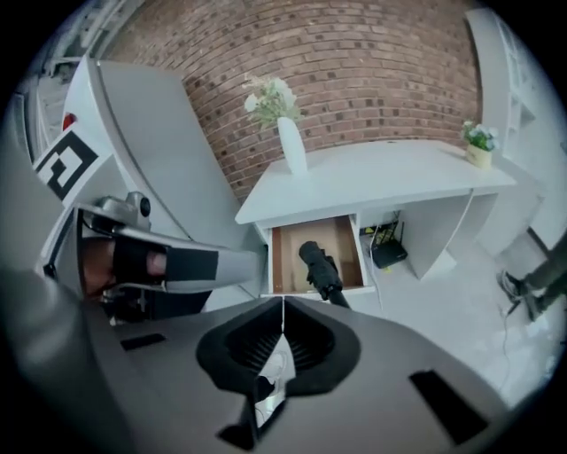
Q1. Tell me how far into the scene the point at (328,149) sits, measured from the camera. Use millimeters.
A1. The camera is 692 mm from the point at (328,149).

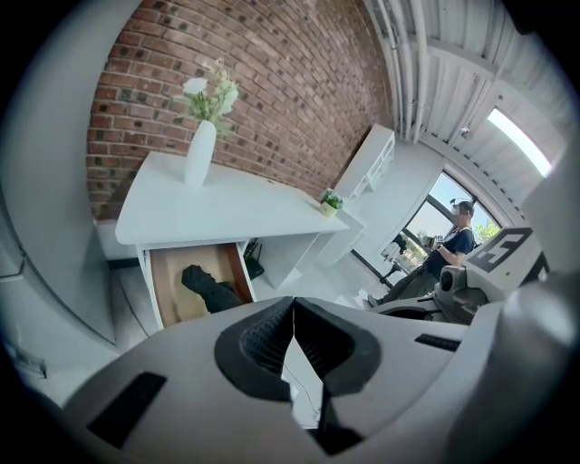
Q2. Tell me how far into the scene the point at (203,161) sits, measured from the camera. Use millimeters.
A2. The camera is 349 mm from the point at (203,161).

